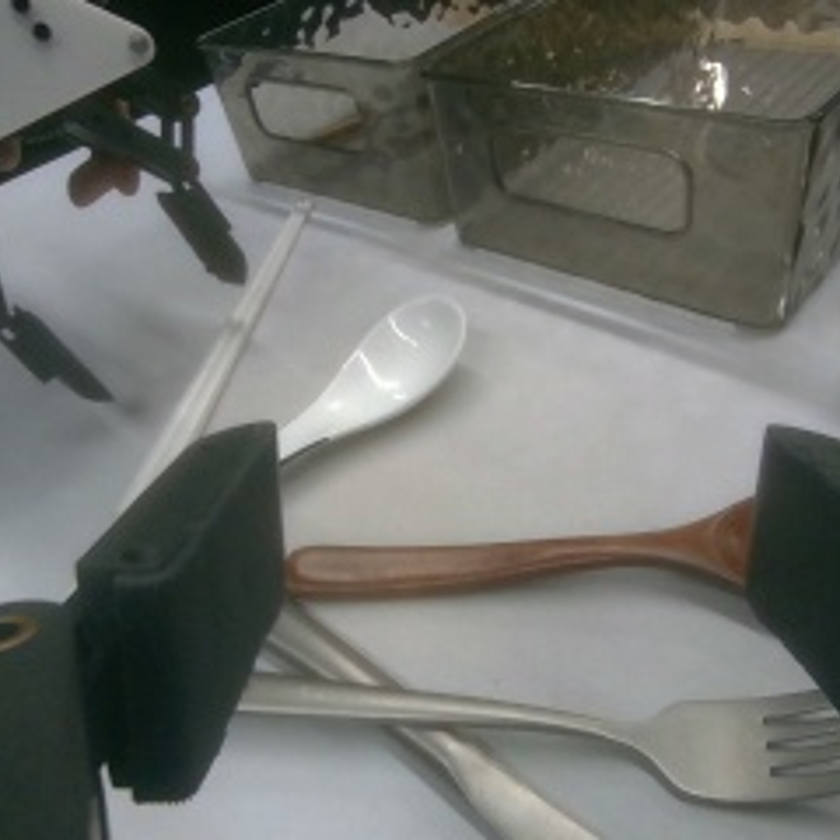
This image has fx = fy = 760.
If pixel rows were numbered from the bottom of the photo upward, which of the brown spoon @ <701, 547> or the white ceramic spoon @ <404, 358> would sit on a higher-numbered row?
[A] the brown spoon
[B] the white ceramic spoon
B
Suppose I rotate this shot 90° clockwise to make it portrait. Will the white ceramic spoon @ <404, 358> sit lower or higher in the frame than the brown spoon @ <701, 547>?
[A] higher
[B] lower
A
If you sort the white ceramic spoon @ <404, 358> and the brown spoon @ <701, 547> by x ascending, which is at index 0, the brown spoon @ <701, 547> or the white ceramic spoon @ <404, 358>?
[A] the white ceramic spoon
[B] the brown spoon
A
